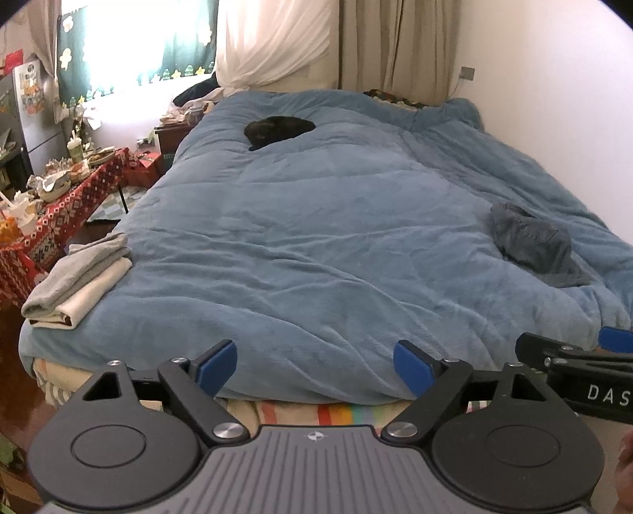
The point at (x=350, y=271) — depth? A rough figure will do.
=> 52 cm.
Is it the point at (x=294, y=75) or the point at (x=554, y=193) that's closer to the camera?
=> The point at (x=554, y=193).
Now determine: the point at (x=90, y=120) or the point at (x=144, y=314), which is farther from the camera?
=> The point at (x=90, y=120).
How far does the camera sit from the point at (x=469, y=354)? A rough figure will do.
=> 38 cm.
